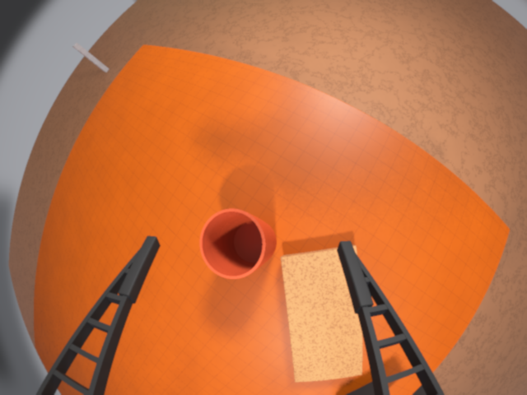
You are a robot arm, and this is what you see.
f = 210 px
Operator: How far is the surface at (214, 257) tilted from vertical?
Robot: about 2 degrees
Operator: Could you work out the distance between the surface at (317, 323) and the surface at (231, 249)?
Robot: about 5.5 inches
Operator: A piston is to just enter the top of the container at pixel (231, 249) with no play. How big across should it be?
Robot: about 2.4 inches
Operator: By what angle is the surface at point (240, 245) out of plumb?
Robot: about 90 degrees
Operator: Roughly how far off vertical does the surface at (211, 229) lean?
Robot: about 2 degrees
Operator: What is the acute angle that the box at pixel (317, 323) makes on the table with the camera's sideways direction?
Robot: about 83 degrees
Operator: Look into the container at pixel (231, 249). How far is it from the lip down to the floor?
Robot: about 3.1 inches
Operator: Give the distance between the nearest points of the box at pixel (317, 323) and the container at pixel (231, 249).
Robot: about 0.4 inches
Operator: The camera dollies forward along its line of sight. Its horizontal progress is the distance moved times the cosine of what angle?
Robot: about 73 degrees
